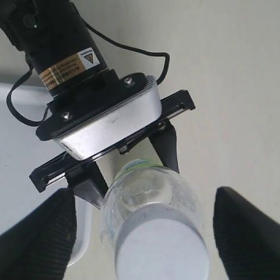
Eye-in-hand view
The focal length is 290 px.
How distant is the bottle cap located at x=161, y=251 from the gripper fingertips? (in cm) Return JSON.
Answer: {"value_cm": 1.7}
